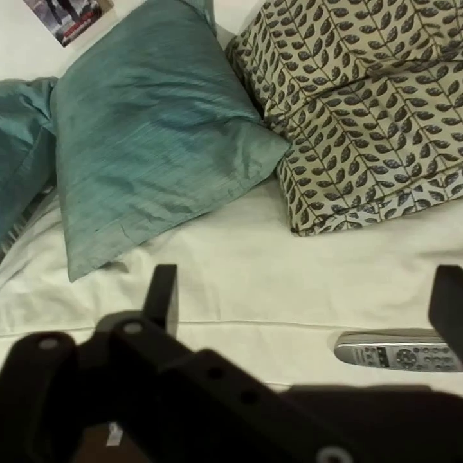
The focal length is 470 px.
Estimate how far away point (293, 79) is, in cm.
66.3
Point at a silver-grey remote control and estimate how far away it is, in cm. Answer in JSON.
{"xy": [393, 349], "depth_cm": 57.3}
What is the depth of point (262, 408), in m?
0.082
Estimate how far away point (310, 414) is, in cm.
7.8
